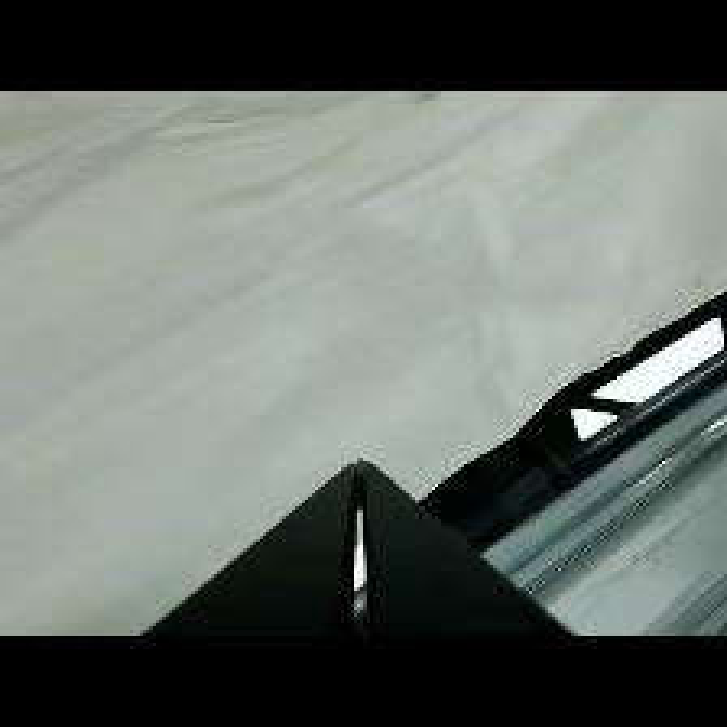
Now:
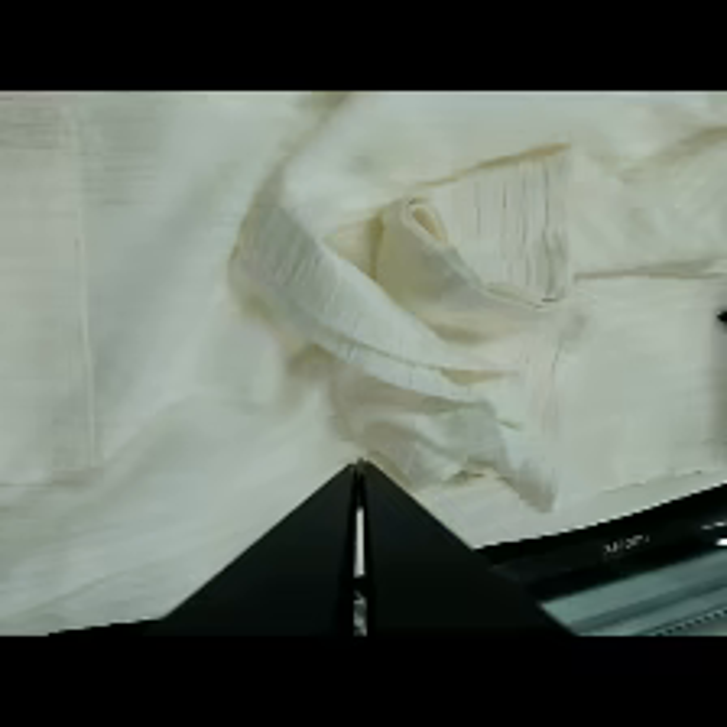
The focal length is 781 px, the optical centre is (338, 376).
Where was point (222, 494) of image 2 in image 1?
out of view
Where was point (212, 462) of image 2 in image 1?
out of view
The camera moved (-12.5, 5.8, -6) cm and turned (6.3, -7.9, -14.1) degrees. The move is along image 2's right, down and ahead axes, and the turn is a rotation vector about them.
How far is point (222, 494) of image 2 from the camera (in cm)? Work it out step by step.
Same point in image 1: out of view, so can't triangulate
Depth by eye ≈ 30.6 cm
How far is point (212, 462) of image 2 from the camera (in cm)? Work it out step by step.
Same point in image 1: out of view, so can't triangulate
Depth by eye ≈ 30.3 cm
